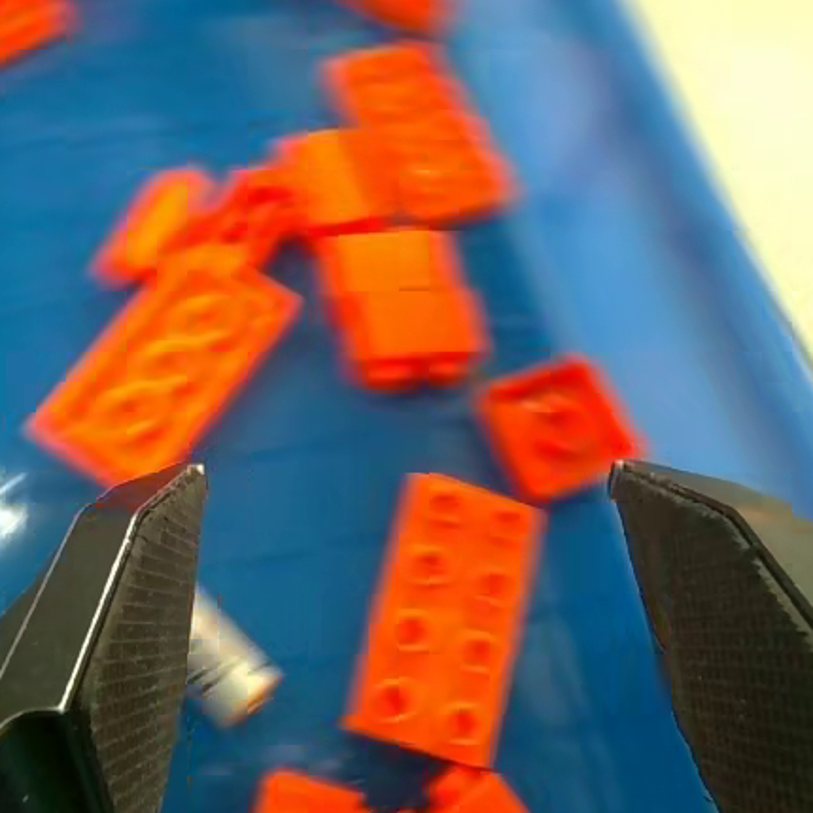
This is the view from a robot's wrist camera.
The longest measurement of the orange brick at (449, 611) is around 56 mm.
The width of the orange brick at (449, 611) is 31 mm.
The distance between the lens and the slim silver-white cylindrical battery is 146 mm.
